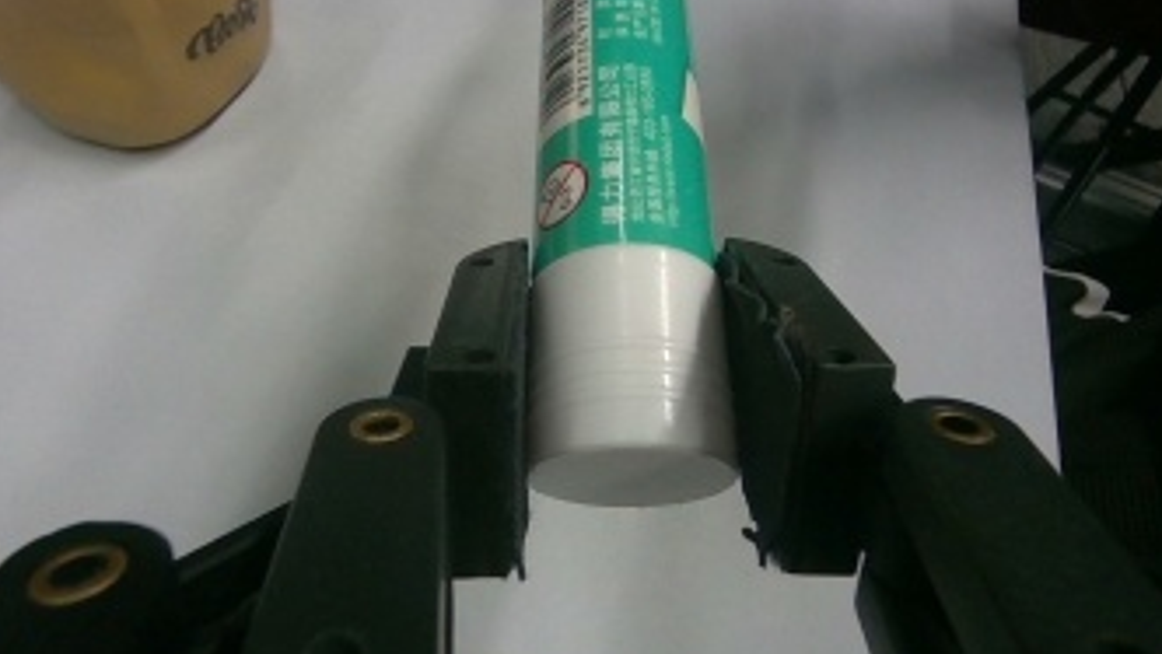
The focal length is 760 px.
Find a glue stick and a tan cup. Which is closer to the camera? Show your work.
Glue stick: at (628, 396), depth: about 7.4 cm
Tan cup: at (117, 8), depth: about 19.2 cm
Depths: 7.4 < 19.2
Closer: glue stick
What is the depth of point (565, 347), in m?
0.079
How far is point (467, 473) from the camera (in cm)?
7.1
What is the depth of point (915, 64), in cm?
32.7
